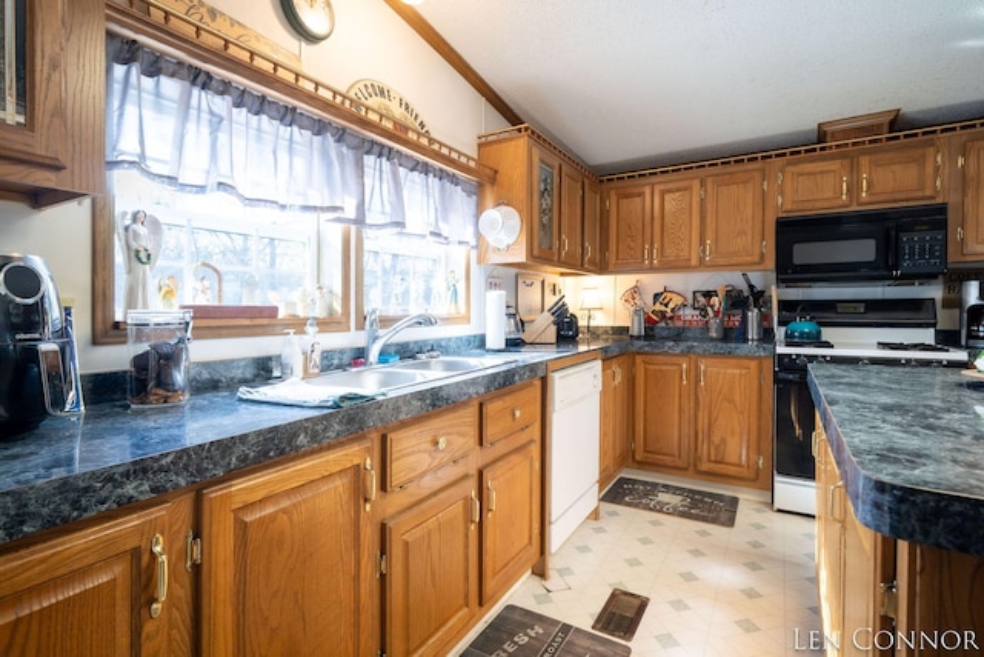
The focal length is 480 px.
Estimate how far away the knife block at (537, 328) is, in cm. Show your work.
Endpoints: (523, 333), (555, 333)
Physical span ≈ 20.1 cm
Apparent span = 555 - 523 = 32 px
Depth = focal length · physical span / apparent span = 480 · 20.1 / 32 = 301.5 cm
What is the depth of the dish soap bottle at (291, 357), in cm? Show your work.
Endpoints: (290, 329), (292, 379)
Physical span ≈ 16.7 cm
Apparent span = √((292 - 290)² + (379 - 329)²) = 50 px
Depth = focal length · physical span / apparent span = 480 · 16.7 / 50 = 160.3 cm
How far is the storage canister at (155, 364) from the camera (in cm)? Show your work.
Endpoints: (158, 310), (158, 406)
Physical span ≈ 23.7 cm
Apparent span = 406 - 310 = 96 px
Depth = focal length · physical span / apparent span = 480 · 23.7 / 96 = 118.5 cm
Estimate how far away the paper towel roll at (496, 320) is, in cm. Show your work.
Endpoints: (496, 290), (495, 350)
Physical span ≈ 33.1 cm
Apparent span = √((496 - 495)² + (350 - 290)²) = 60 px
Depth = focal length · physical span / apparent span = 480 · 33.1 / 60 = 264.8 cm
